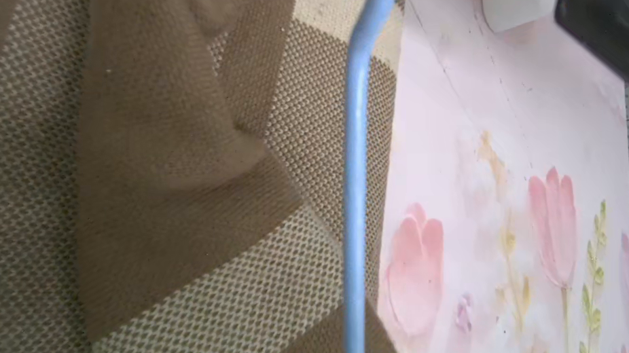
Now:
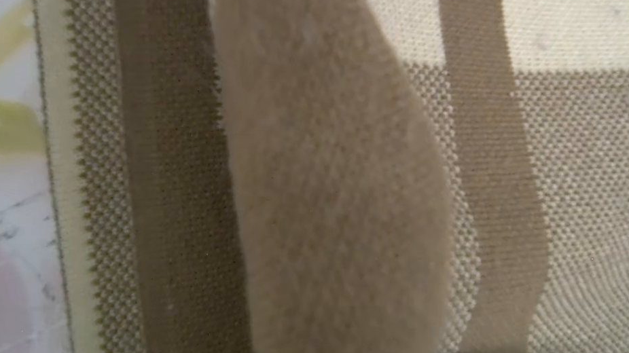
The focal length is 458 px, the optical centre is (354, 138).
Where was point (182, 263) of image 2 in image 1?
out of view
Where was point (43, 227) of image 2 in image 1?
out of view
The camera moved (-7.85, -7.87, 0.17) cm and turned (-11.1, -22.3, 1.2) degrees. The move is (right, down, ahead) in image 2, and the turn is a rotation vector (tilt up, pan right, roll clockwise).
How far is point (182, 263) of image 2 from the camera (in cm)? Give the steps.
Same point in image 1: out of view, so can't triangulate
Depth ≈ 10.7 cm
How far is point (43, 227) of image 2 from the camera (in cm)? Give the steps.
Same point in image 1: out of view, so can't triangulate
Depth ≈ 11.0 cm
